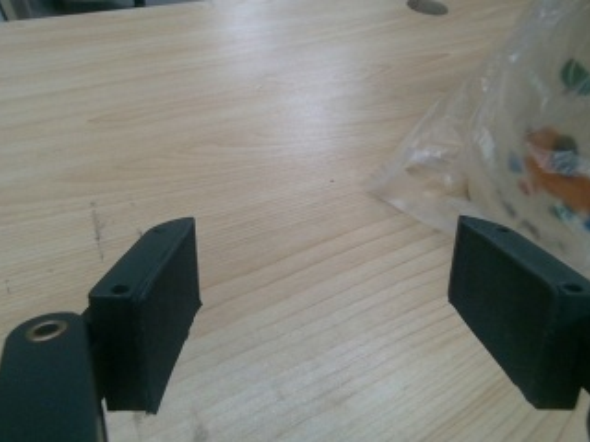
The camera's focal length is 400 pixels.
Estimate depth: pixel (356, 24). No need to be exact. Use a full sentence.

From where the picture was taken, pixel (356, 24) is about 415 millimetres away.

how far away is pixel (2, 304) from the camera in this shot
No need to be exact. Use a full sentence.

Measured from the camera, pixel (2, 304) is 181 millimetres away.

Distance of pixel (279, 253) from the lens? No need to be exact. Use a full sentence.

Looking through the camera, pixel (279, 253) is about 217 millimetres away.

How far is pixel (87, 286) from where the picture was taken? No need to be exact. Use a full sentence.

Looking through the camera, pixel (87, 286) is about 192 millimetres away.

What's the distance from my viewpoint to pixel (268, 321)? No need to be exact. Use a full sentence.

Relative to the camera, pixel (268, 321) sits at a depth of 191 millimetres.

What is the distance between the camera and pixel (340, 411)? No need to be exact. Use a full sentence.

In camera coordinates, pixel (340, 411) has a depth of 168 millimetres.

